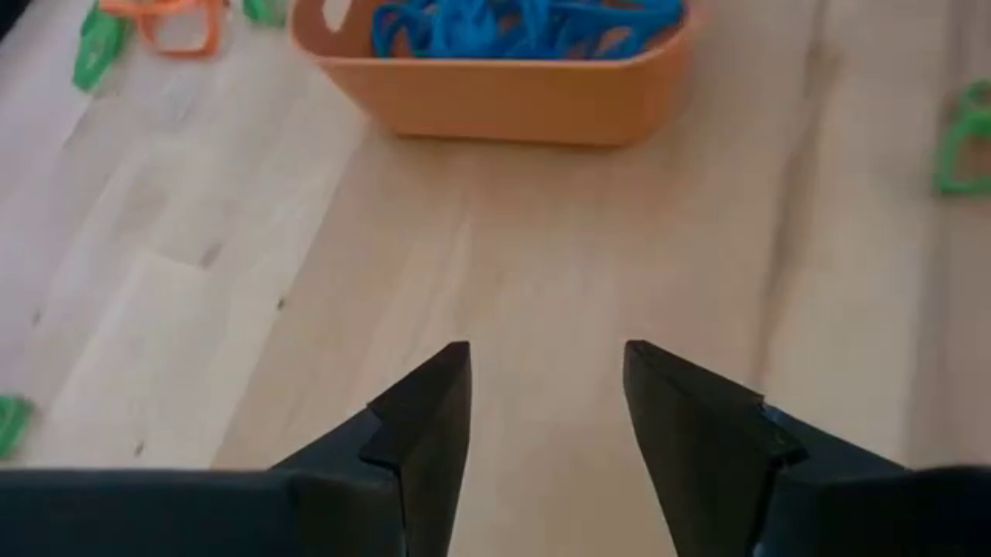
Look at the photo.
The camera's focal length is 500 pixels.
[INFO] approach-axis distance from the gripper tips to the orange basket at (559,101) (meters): 0.091
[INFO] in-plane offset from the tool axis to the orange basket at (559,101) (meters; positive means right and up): [0.011, 0.055]
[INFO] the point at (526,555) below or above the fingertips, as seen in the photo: below
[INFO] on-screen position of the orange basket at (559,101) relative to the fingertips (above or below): above
